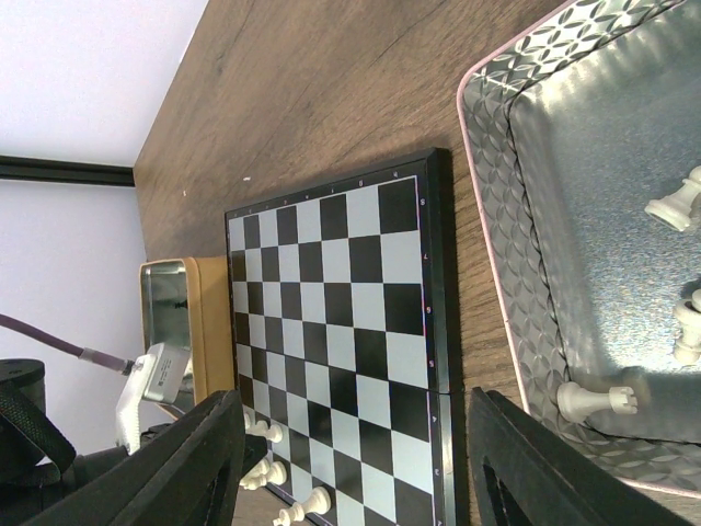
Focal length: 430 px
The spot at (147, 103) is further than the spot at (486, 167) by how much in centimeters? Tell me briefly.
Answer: 47.2 cm, approximately.
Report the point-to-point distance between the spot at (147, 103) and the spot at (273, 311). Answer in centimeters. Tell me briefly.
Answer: Somewhere around 47.8 cm.
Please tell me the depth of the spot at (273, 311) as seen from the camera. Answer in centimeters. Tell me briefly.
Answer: Estimated at 38.5 cm.
